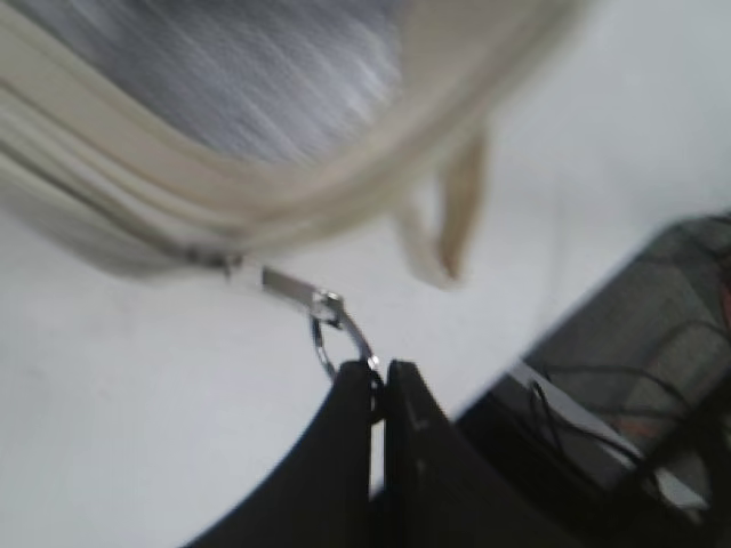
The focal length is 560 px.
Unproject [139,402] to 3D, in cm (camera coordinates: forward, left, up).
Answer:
(23.4, 9.3, -6.1)

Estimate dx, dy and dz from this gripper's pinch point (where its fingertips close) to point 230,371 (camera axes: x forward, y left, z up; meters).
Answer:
(0.125, 0.062, -0.015)

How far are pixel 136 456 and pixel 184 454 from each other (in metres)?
0.019

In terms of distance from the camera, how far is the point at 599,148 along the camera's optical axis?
0.301m

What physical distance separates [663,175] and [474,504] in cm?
29.6

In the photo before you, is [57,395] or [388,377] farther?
[57,395]

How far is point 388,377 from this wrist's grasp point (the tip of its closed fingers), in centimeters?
1.5

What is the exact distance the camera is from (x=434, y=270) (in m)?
0.273

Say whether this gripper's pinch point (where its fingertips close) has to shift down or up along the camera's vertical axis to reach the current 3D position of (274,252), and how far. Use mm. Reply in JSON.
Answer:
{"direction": "up", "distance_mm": 36}

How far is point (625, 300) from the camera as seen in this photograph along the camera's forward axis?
112.4 cm

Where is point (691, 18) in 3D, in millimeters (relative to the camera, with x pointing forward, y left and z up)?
(320, -184, 134)

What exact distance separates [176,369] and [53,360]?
0.047 m

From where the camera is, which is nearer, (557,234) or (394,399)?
(394,399)

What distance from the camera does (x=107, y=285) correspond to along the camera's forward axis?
0.231 m

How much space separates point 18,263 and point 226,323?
8.3cm

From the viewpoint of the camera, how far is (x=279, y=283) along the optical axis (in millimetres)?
251

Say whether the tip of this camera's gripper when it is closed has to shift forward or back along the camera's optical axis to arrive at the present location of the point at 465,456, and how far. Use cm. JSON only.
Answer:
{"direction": "back", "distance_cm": 3.8}

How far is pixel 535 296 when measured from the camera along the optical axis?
290 mm

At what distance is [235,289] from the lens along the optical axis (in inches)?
9.68

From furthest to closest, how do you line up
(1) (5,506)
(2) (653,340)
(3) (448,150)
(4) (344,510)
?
(2) (653,340) > (3) (448,150) > (1) (5,506) > (4) (344,510)

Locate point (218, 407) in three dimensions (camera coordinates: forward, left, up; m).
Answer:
(0.244, 0.063, -0.066)

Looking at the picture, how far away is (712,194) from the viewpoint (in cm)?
32.4

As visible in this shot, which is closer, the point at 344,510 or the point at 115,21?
the point at 344,510

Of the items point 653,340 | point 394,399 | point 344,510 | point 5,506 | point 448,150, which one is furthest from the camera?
point 653,340

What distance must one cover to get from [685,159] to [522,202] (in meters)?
0.107

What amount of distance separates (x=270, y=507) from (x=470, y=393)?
222 mm

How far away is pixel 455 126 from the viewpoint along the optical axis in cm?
27.4
